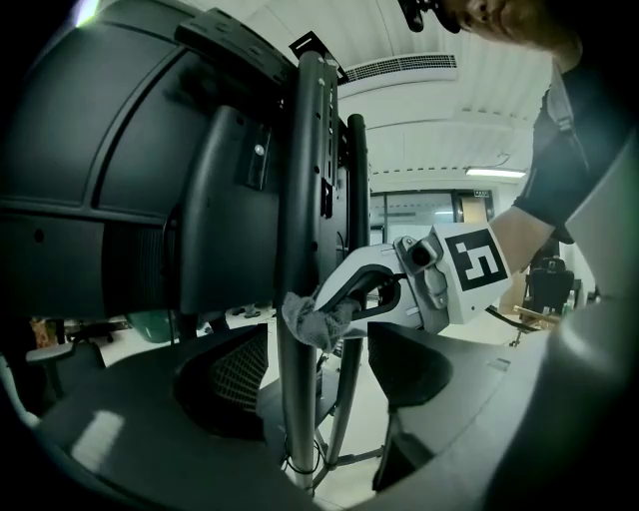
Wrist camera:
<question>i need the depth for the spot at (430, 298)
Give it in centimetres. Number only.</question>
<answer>12.2</answer>
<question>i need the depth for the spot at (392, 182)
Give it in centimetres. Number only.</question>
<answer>318.4</answer>
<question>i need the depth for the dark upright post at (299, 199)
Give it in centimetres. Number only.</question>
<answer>15.8</answer>
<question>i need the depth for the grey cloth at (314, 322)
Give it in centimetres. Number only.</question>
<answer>10.7</answer>
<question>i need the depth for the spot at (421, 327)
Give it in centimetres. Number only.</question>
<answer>12.3</answer>
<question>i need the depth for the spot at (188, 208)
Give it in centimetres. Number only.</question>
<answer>14.7</answer>
